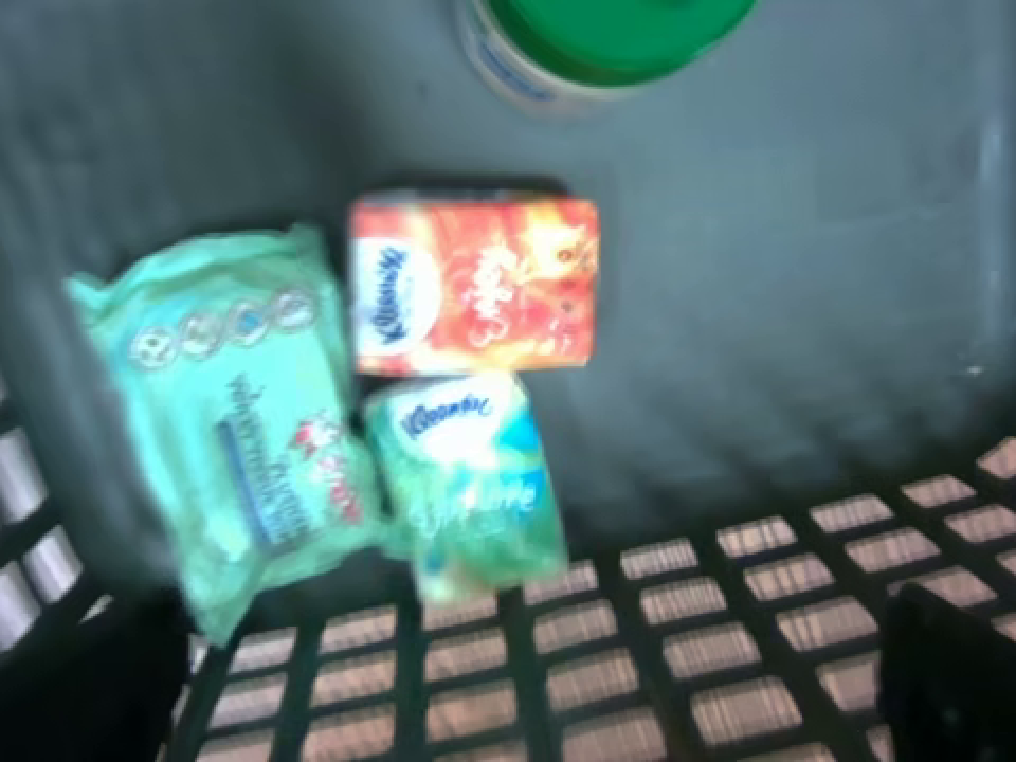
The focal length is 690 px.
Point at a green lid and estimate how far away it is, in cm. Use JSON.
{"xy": [610, 43], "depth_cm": 14.3}
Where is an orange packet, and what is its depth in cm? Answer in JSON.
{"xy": [473, 271], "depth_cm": 21.3}
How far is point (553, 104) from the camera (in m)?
0.228
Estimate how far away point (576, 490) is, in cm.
26.3
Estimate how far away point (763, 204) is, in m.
0.245
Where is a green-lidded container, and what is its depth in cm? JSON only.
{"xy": [568, 53], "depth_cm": 14.6}
